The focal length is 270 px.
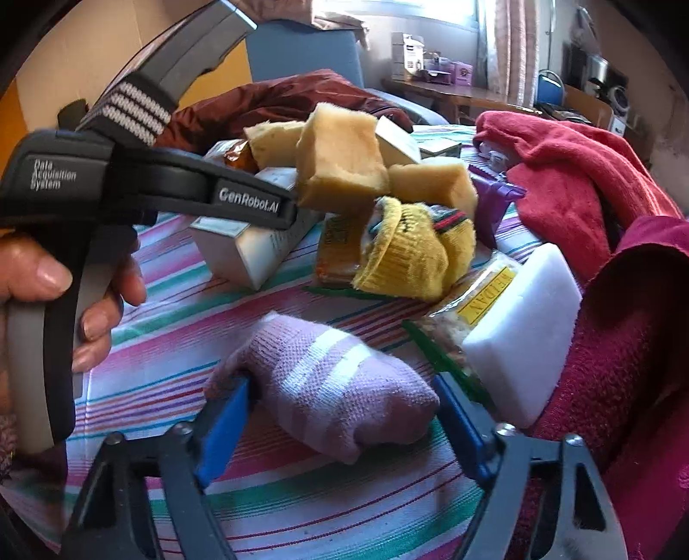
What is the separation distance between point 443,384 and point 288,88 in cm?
42.5

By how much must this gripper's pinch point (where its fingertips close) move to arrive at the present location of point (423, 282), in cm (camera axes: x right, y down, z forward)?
(4.1, -4.7, 0.7)

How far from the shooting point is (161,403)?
128mm

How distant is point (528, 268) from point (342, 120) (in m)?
0.149

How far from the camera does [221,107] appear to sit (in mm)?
296

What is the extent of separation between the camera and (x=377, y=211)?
0.161 m

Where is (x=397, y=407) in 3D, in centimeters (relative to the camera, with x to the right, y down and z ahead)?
(2.0, 4.0, 9.3)

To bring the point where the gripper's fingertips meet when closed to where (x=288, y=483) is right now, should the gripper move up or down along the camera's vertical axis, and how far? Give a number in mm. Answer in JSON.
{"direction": "down", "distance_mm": 50}

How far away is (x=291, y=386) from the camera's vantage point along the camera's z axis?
9.4cm

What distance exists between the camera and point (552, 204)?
7.31 inches

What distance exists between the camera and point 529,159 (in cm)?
21.8

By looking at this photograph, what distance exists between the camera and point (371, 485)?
0.330 feet

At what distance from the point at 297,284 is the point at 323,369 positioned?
9.6cm

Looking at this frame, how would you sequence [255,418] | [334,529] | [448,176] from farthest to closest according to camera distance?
[448,176]
[255,418]
[334,529]

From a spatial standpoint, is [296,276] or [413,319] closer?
[413,319]

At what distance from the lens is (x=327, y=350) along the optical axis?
0.105 metres

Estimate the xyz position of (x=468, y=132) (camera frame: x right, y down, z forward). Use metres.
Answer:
(0.233, -0.317, 0.381)

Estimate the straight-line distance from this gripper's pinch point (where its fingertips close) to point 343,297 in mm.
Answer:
58

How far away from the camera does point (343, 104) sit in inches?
12.69

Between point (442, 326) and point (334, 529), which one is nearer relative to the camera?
point (334, 529)

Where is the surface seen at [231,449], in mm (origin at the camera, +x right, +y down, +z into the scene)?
(-40, 53, 78)

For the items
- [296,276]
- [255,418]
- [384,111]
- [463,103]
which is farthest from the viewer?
[463,103]

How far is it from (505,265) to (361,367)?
126 mm

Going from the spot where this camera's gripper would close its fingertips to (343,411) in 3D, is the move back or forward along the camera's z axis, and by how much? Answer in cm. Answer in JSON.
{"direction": "back", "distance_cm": 4.0}

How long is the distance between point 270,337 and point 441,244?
0.101 metres

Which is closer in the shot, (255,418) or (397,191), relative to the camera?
(255,418)

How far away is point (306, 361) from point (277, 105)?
384 mm
